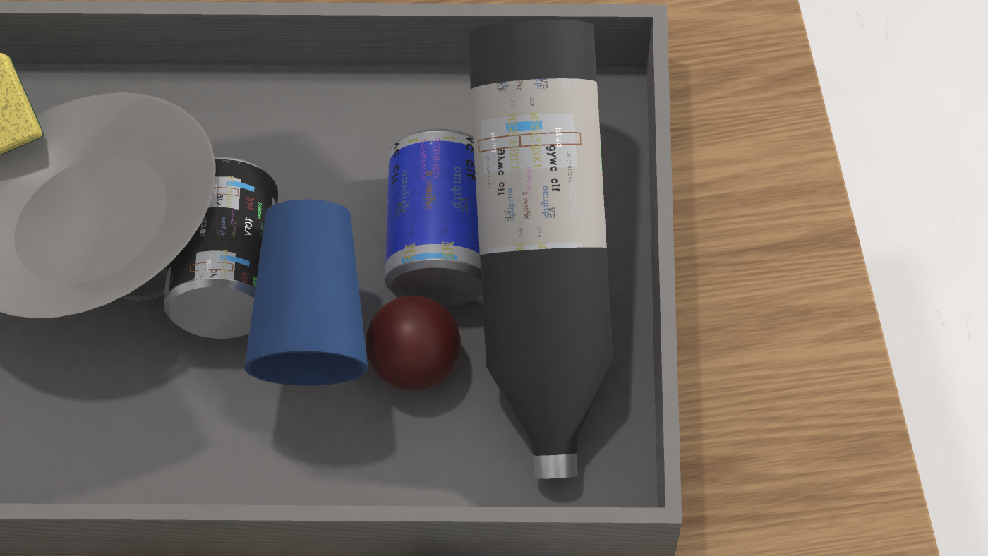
Taking depth into account, what's the distance between the bottle at 541,227 and the can at 433,218? A rough figure will do.
Approximately 0.1 m
Are the camera and the can at 433,218 more than 0.7 m apart? Answer yes or no.
Yes
Tell me the distance between the camera and the cup at 307,298. A rough figure will do.
Approximately 1.5 m
